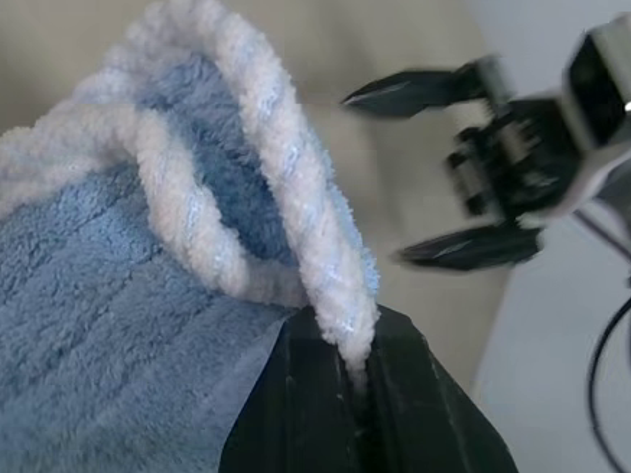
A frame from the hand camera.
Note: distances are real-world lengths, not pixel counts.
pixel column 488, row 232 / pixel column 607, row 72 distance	83 millimetres
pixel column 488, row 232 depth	276 millimetres
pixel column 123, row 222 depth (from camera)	98 millimetres
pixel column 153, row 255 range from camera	100 millimetres
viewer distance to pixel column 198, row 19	85 millimetres
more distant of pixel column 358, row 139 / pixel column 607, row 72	pixel column 358, row 139
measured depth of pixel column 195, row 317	100 millimetres
